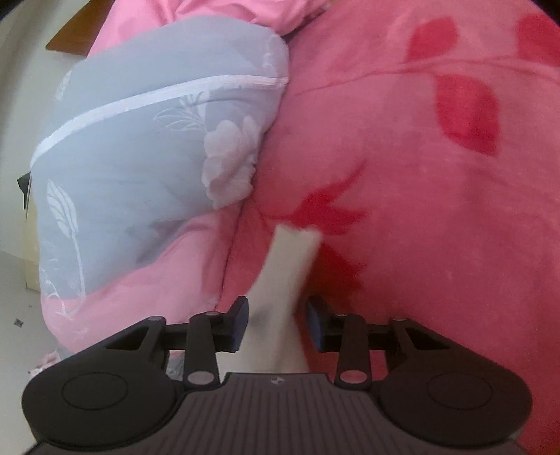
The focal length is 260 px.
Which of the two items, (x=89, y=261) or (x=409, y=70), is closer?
(x=409, y=70)

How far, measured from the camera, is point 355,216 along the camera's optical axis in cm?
13.2

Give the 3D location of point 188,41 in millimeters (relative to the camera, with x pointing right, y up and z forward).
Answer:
(-74, 165, 162)

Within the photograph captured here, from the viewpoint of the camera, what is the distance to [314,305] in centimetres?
11.5

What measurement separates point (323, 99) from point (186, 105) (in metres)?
0.11

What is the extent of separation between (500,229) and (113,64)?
0.27 m

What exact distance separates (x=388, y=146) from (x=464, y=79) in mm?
55

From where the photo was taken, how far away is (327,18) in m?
0.20

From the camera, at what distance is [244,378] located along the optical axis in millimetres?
57

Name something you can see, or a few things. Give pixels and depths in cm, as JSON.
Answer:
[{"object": "quilt", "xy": [157, 140], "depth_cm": 18.2}, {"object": "red floral blanket", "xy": [437, 175], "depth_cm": 9.2}]

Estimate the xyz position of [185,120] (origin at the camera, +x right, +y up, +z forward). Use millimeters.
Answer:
(-74, 95, 185)

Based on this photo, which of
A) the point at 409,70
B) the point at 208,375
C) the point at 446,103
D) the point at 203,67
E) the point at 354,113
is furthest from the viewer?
the point at 203,67

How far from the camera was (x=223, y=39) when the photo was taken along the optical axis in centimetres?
17.2

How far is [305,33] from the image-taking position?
0.24 metres

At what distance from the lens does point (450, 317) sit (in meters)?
0.07

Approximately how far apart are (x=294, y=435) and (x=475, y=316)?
0.07 metres

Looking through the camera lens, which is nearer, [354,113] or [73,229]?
[354,113]

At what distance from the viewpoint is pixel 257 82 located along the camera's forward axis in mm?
208
